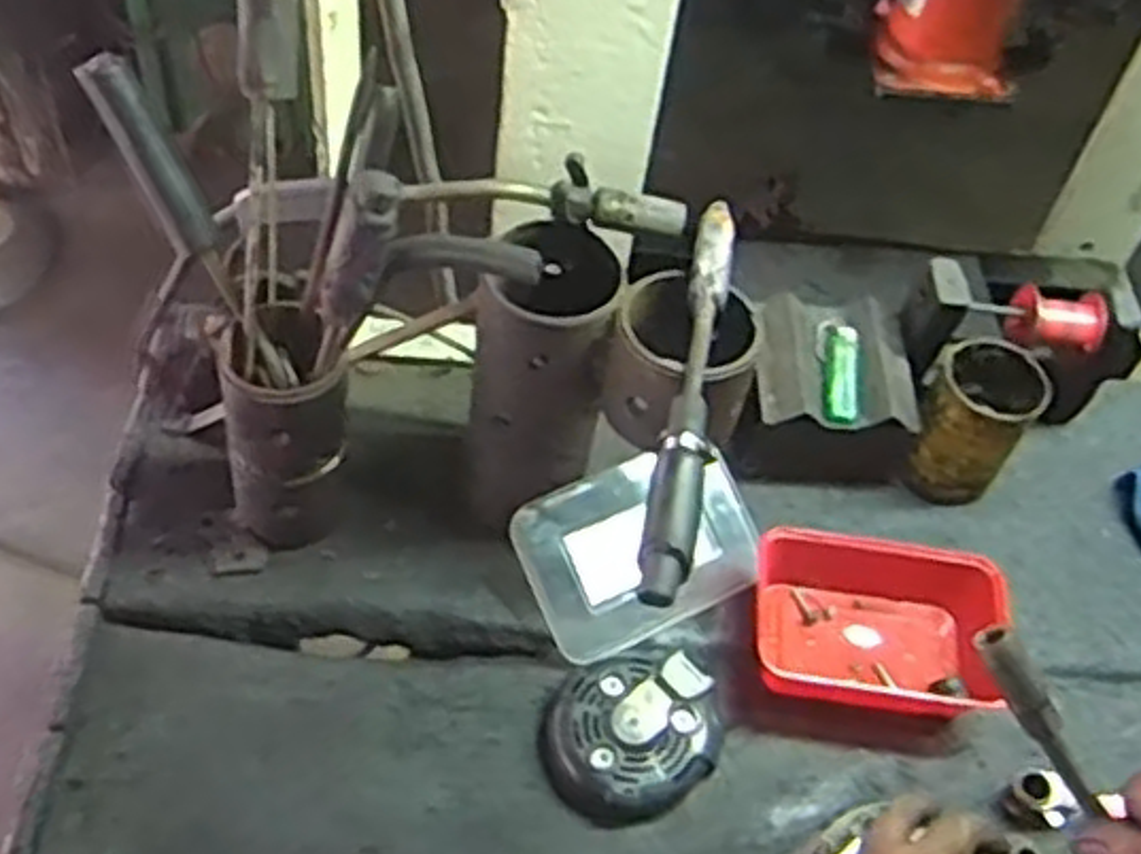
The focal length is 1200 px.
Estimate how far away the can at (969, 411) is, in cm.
91.7
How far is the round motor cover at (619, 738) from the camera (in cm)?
79.1
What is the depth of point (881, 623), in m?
0.818
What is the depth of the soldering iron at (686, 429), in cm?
67.6
